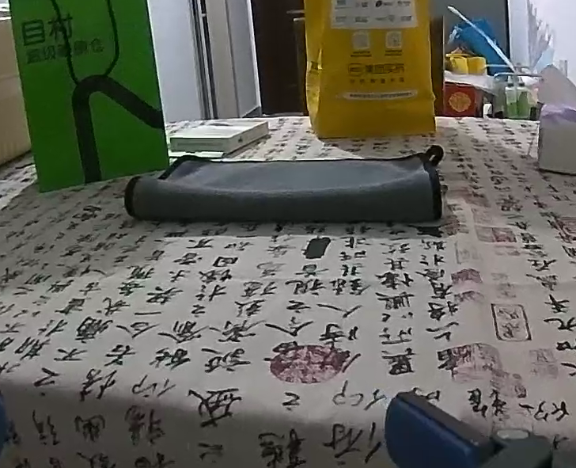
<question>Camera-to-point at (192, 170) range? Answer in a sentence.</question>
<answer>I'd say 67.9 centimeters.</answer>
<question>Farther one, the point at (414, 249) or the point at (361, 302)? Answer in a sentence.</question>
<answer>The point at (414, 249) is the more distant one.</answer>
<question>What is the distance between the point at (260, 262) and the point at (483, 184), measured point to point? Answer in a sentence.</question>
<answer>My estimate is 29.4 centimeters.</answer>
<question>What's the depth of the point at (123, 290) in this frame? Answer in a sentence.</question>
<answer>I'd estimate 41.7 centimeters.</answer>
